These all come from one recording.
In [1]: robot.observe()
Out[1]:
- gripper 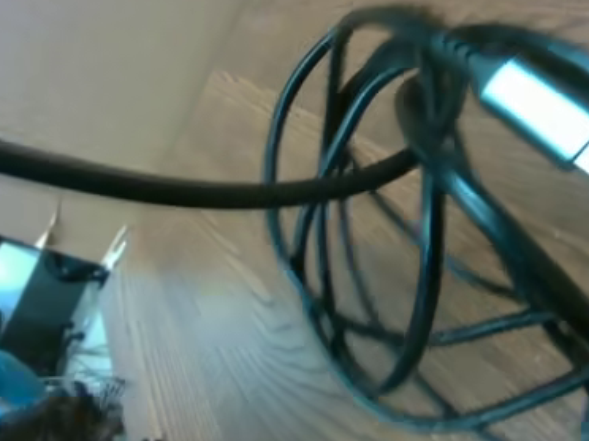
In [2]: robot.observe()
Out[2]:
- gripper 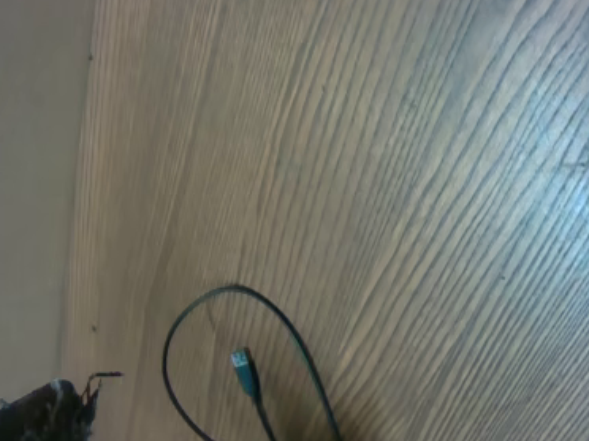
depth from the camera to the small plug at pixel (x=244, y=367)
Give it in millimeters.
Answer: It's about 475 mm away.
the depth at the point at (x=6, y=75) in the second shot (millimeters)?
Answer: Looks like 504 mm.
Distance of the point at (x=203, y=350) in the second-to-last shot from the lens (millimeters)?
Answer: The point at (x=203, y=350) in the second-to-last shot sits about 537 mm away.
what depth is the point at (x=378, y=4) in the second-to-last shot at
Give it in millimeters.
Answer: I'd estimate 490 mm.
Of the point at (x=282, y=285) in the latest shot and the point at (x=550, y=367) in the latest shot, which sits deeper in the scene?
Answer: I'd go with the point at (x=282, y=285) in the latest shot.
